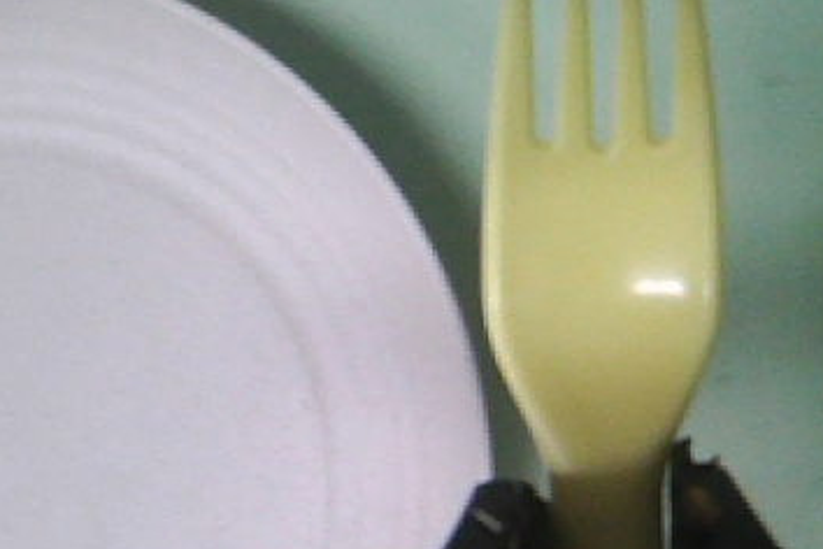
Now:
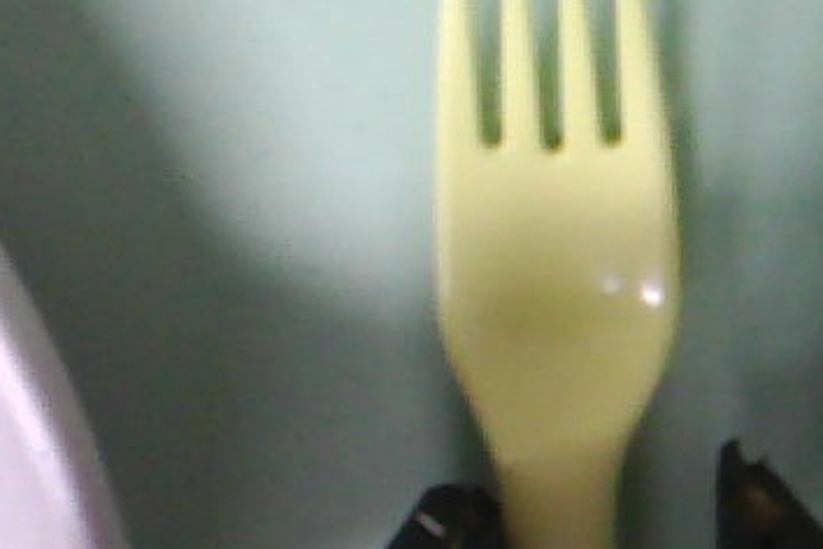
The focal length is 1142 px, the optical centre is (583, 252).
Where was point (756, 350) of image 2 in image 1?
[779, 360]
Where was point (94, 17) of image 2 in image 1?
[460, 195]
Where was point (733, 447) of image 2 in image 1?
moved
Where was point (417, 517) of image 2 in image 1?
on the gripper
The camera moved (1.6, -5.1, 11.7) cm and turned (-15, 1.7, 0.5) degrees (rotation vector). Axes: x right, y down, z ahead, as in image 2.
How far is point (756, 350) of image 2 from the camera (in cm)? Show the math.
In image 1: (779, 360)
Lens distortion: small
Corrected for the turn = (779, 360) rotated by (15, -1.7, -0.5) degrees = (745, 57)
Shift in y = 57 - 350 = -293 px
Pixels from centre = 57 - 252 = -195 px
Depth = (focal length × move down - pixels from centre × move ahead) / shift = (1142 × (-5.1) - (-195) × 11.7) / (-293) = (-5824.2 - (-2281.5)) / (-293) = -3542.7 / (-293) = 12.1 cm
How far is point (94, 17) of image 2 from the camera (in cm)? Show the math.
In image 1: (460, 195)
Lens distortion: small
Corrected for the turn = (460, 195) rotated by (15, -1.7, -0.5) degrees = (417, -115)
Shift in x = 417 - 94 = 323 px
Pixels from centre = 417 - 583 = -166 px
Depth = (focal length × move right - pixels from centre × move ahead) / shift = (1142 × 1.6 - (-166) × 11.7) / 323 = (1827.2 - (-1942.2)) / 323 = 3769.4 / 323 = 11.7 cm
